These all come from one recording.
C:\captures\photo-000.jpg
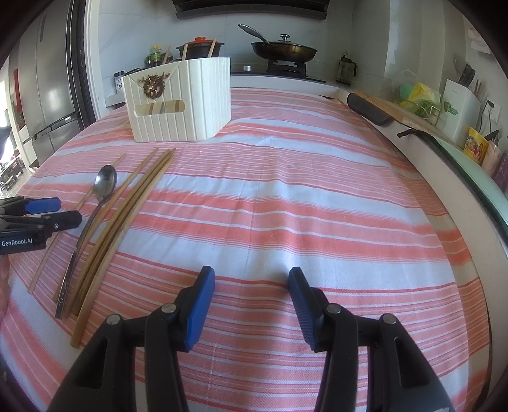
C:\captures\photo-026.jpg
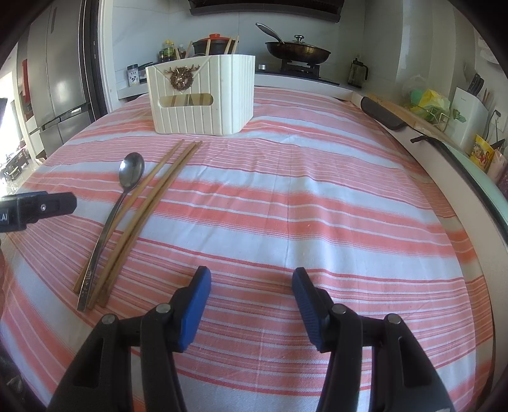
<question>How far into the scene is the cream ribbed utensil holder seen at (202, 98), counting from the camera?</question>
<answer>Roughly 9.1 inches.</answer>
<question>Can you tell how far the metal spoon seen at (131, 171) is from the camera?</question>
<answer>Around 7.2 inches.</answer>
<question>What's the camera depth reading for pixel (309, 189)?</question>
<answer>The depth is 7.4 inches.</answer>
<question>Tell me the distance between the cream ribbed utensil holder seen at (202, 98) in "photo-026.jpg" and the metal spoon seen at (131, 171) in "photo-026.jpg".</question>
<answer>The distance is about 5.7 inches.</answer>
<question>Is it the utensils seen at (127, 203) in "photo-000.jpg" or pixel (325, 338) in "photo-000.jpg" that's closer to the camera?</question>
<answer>Pretty sure it's pixel (325, 338) in "photo-000.jpg".</answer>
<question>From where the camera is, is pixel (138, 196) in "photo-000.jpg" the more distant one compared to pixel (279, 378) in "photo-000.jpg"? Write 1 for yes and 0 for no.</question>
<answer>1</answer>
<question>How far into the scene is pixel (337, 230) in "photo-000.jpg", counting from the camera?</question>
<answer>Looks like 6.0 inches.</answer>
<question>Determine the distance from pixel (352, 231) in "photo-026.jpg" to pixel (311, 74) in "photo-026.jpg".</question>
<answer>approx 35.4 inches</answer>
